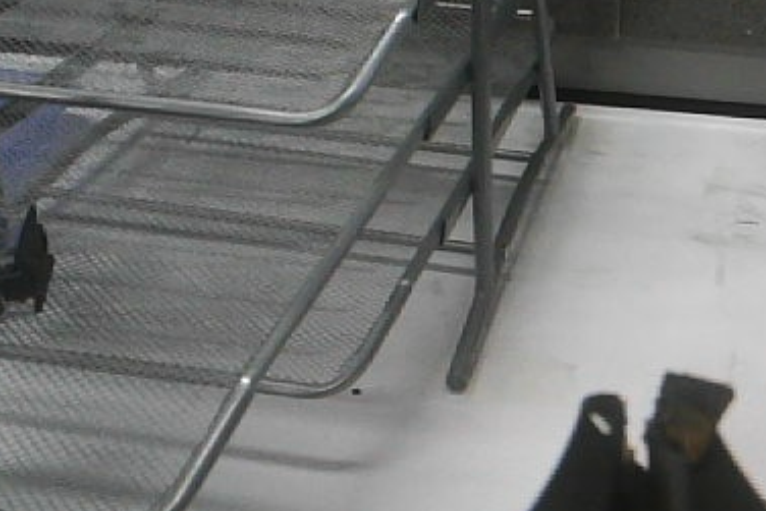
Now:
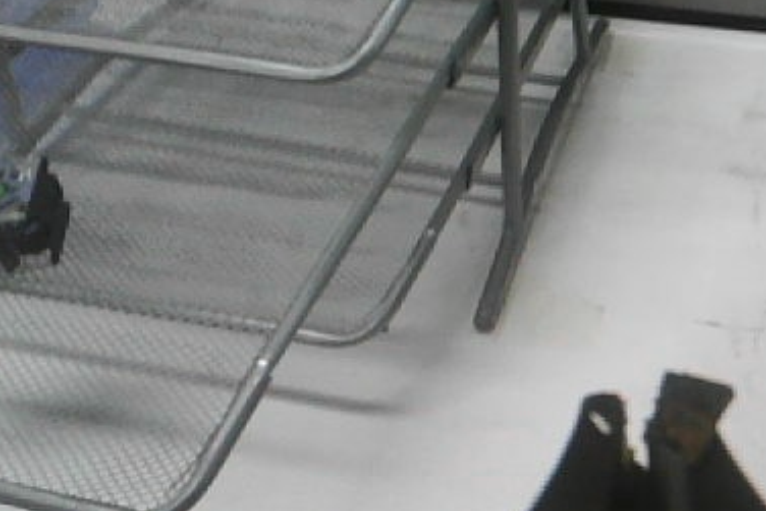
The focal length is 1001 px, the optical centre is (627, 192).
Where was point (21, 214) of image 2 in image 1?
[7, 259]
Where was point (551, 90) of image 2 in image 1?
[519, 166]
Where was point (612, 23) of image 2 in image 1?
[578, 108]
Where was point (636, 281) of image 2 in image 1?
[605, 340]
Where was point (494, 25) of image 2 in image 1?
[467, 88]
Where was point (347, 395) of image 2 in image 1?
[319, 453]
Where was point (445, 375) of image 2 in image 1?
[417, 431]
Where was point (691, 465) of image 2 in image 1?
on the gripper
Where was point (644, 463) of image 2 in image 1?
on the gripper
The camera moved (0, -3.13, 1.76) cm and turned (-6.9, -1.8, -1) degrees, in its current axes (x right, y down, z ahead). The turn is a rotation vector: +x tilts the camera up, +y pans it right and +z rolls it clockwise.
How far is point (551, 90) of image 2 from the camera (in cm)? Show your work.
Match in image 1: (519, 166)
Lens distortion: small
Without the rotation = (519, 166) rotated by (6.9, 1.8, 1) degrees = (551, 43)
Shift in y = 43 - 90 = -47 px
Pixels from centre = 43 - 192 = -149 px
Depth = (focal length · move down - pixels from centre · move ahead) / shift = (1001 · (-3.13) - (-149) · 1.76) / (-47) = (-3133.13 - (-262.24)) / (-47) = -2870.89 / (-47) = 61.1 cm
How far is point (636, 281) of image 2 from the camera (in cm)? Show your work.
Match in image 1: (605, 340)
Lens distortion: small
Without the rotation = (605, 340) rotated by (6.9, 1.8, 1) degrees = (635, 218)
Shift in y = 218 - 281 = -63 px
Pixels from centre = 218 - 192 = 26 px
Depth = (focal length · move down - pixels from centre · move ahead) / shift = (1001 · (-3.13) - 26 · 1.76) / (-63) = (-3133.13 - 45.76) / (-63) = -3178.89 / (-63) = 50.5 cm
